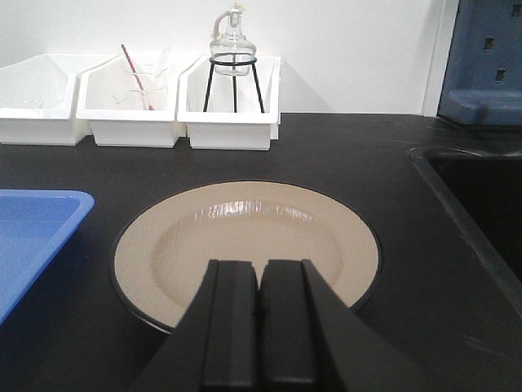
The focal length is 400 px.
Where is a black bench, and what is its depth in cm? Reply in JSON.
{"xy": [408, 164], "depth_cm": 59.9}
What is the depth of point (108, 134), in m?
0.650
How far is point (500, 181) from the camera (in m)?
0.558
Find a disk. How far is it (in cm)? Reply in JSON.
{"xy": [245, 224], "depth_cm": 41.0}
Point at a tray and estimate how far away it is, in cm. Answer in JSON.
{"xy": [33, 233], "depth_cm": 43.9}
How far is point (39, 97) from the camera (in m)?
0.749
